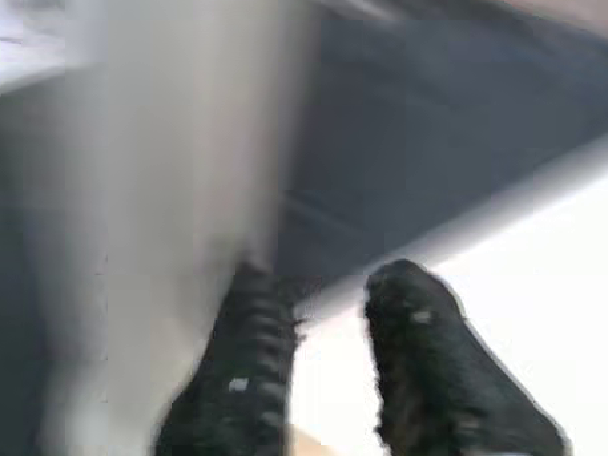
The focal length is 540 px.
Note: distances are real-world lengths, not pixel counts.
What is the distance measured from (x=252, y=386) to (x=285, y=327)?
0.047ft

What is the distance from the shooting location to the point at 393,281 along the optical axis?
3.43 inches

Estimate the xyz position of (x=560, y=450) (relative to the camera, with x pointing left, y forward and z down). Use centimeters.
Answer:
(-2.9, 6.1, 2.5)

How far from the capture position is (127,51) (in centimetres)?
9.4

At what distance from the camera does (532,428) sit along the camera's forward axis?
61 mm

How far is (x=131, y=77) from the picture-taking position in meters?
0.096

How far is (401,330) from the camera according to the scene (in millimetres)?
77

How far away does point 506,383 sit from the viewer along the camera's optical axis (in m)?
0.066

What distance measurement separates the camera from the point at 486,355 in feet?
0.230

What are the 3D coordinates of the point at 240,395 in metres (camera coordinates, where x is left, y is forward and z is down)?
(0.007, 0.062, 0.020)

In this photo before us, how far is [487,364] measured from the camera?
6.8 centimetres

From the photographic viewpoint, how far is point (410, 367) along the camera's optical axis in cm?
7.1

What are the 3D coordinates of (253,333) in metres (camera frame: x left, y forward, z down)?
(0.007, 0.071, 0.014)
